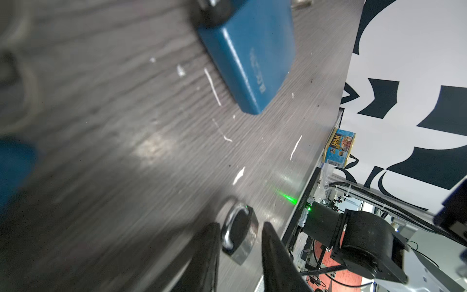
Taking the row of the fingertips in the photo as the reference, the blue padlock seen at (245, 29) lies above it.
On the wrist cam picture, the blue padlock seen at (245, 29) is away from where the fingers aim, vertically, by 9 centimeters up.
